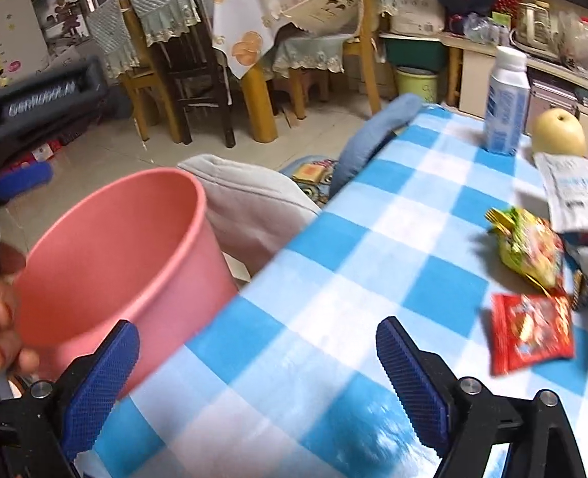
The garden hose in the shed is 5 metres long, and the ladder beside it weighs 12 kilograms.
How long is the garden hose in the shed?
The garden hose is 5 metres long.
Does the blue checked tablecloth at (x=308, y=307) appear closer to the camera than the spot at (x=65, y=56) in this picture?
Yes.
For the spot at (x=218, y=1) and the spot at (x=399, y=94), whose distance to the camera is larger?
The spot at (x=399, y=94).
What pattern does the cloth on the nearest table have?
Checked
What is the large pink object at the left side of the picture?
It is a round, open plastic tub.
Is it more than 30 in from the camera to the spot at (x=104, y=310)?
No.
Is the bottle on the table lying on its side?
No, the bottle is standing upright.
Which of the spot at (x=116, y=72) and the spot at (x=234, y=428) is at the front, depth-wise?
The spot at (x=234, y=428).
